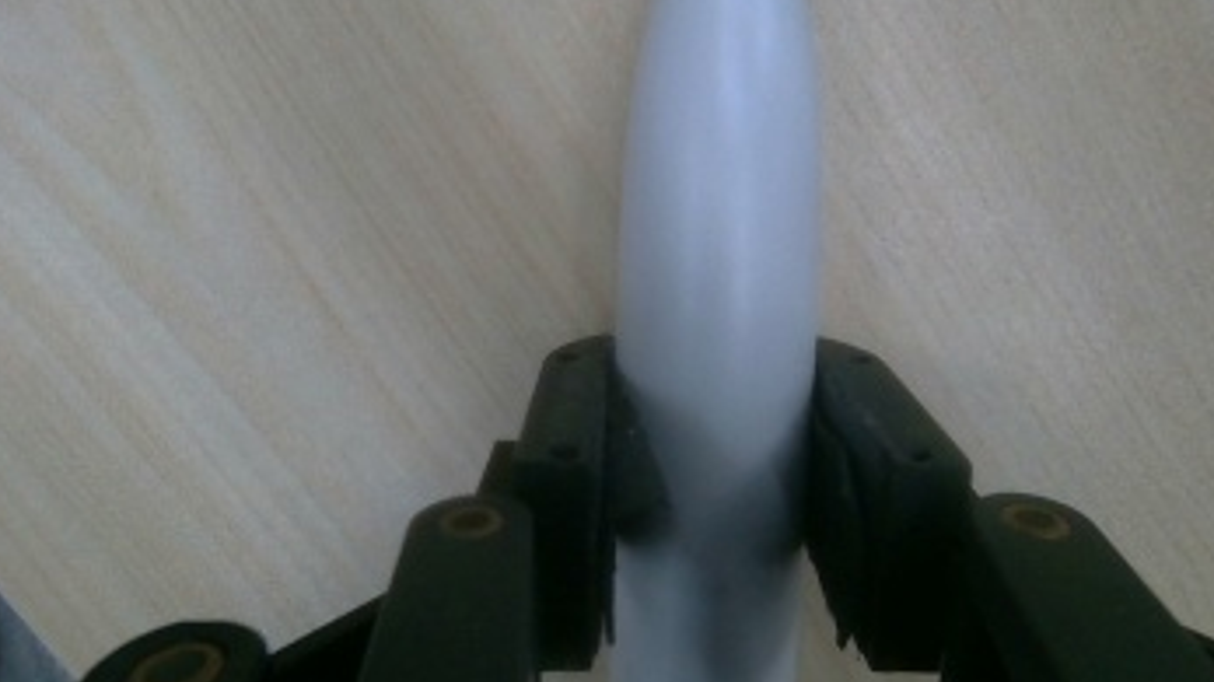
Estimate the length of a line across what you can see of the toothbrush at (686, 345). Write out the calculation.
Physical size ≈ 2.3 cm
Opposite edges: (617, 345), (813, 347)
Size in pixels = √((813 − 617)² + (347 − 345)²) = 196 px
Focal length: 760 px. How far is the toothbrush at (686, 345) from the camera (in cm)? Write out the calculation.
Distance from the camera = focal length × physical size ÷ size in pixels = 760 × 2.3 ÷ 196 = 8.9 cm
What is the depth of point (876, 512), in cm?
7.4
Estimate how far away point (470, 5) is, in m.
0.104
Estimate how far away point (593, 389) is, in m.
0.085
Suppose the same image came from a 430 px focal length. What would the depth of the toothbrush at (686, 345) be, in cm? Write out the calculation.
Distance from the camera = focal length × physical size ÷ size in pixels = 430 × 2.3 ÷ 196 = 5.0 cm
